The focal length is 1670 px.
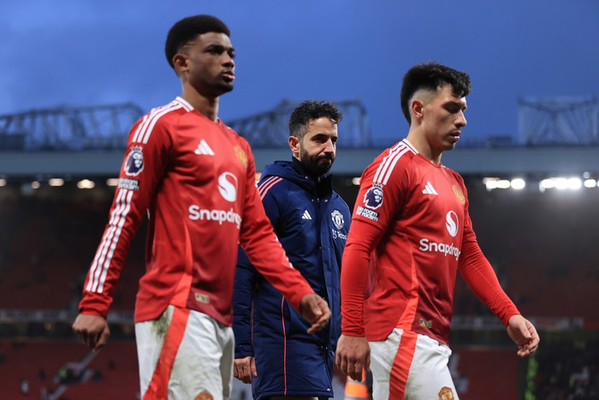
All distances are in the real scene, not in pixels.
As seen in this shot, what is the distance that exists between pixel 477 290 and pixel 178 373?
2.88 m

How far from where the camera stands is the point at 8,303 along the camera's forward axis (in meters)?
52.6

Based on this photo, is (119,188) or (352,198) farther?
(352,198)

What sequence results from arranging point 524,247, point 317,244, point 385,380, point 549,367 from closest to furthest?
1. point 385,380
2. point 317,244
3. point 549,367
4. point 524,247

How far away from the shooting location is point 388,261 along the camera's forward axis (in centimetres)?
726

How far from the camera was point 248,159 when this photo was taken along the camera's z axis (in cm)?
654

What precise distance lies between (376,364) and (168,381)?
1.63 metres

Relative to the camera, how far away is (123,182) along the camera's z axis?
19.0 ft

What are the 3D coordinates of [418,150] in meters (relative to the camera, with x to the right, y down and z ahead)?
(0.54, -0.23, 7.61)

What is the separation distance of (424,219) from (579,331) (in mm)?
40890

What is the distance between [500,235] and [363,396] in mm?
40520

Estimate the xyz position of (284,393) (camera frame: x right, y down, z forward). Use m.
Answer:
(-0.08, 0.99, 8.52)

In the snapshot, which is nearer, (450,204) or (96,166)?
(450,204)

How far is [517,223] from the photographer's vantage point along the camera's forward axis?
175ft

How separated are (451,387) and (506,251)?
150 feet

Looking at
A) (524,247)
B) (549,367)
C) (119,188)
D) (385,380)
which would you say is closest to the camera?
(119,188)

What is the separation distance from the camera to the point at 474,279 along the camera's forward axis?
8.13 meters

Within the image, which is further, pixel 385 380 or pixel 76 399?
pixel 76 399

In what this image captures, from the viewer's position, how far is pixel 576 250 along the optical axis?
5197 cm

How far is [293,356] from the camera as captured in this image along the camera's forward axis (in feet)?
28.2

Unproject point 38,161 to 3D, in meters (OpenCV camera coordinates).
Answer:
(-7.84, -1.16, 50.19)

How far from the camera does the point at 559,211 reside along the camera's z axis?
174ft

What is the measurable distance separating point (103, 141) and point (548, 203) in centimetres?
1428
